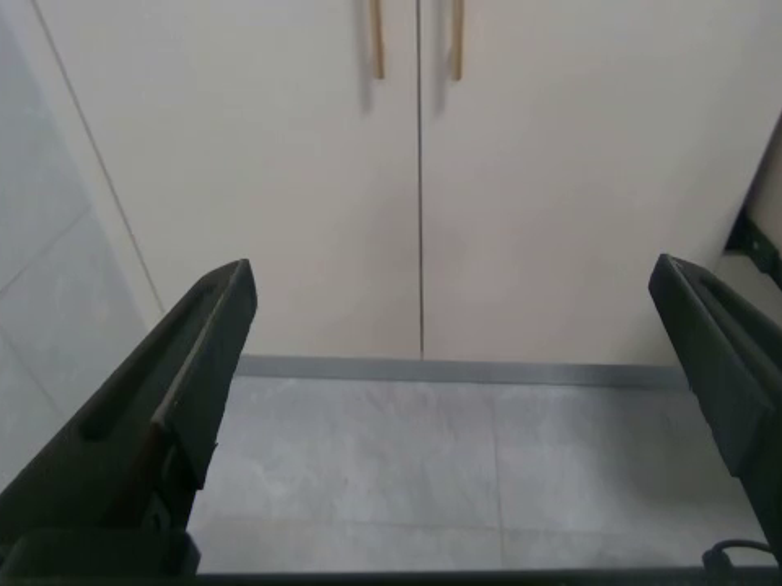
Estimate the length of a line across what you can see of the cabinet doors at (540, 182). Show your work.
Actual span ≈ 41.8 cm
Endpoints: (422, 182), (748, 182)
Apparent span = 748 - 422 = 326 px
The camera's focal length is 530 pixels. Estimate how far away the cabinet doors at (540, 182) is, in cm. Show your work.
Depth = focal length · actual span / apparent span = 530 · 41.8 / 326 = 68.0 cm
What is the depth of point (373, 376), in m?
1.03
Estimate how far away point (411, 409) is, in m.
0.98
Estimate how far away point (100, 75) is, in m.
0.61
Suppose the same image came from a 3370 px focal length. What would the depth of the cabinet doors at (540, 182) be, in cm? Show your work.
Depth = focal length · actual span / apparent span = 3370 · 41.8 / 326 = 432.1 cm
